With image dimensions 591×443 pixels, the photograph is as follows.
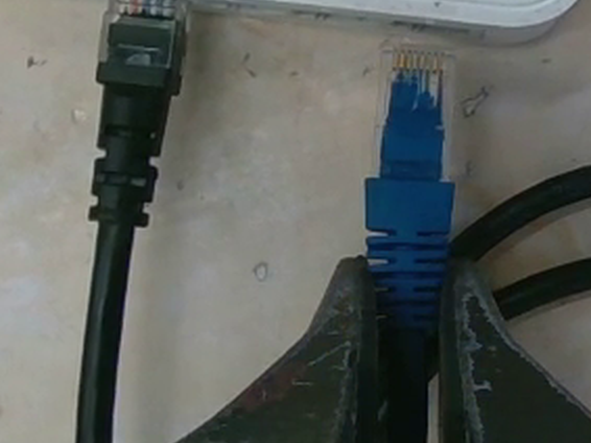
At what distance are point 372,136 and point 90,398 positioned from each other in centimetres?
6.1

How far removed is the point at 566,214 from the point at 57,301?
0.290ft

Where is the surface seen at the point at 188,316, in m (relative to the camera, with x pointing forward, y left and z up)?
(0.161, 0.017, -0.016)

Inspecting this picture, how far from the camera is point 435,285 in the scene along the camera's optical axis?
13.0 centimetres

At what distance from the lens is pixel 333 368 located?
98mm

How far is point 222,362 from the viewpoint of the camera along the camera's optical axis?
6.33 inches

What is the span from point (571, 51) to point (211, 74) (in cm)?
6.1

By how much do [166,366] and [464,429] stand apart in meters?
0.087

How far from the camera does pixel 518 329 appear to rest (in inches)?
6.03

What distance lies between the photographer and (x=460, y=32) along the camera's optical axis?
0.490 ft

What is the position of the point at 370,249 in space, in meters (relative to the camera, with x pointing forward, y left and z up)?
(0.132, -0.011, -0.004)

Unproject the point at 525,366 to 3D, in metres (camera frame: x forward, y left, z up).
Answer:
(0.097, -0.025, -0.016)

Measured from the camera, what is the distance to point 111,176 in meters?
0.146

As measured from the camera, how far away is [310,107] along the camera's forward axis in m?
0.155

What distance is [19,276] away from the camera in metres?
0.165

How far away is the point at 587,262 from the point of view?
0.149 meters

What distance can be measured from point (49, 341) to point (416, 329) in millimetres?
78
